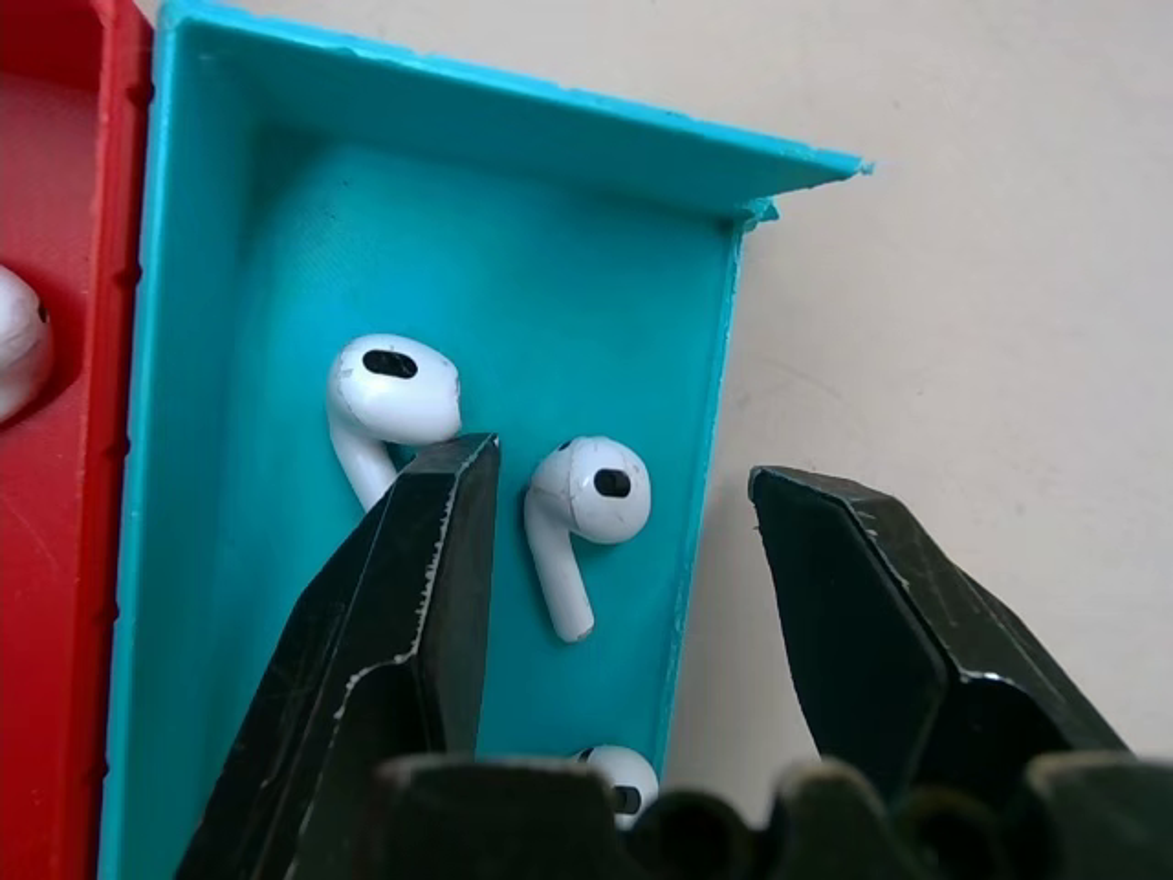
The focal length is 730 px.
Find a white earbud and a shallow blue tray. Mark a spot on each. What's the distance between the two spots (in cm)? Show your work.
White earbud: at (393, 393), depth ≈ 9.4 cm
Shallow blue tray: at (349, 187), depth ≈ 10.1 cm
Gap in the image plane ≈ 3.1 cm
Depth gap = 10.1 - 9.4 = 0.7 cm
Straight-line distance = √(gap in the image plane² + depth gap²) = √(3.1² + 0.7²) = 3.2 cm
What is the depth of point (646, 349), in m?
0.115
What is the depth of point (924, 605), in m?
0.065
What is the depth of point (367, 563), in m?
0.069
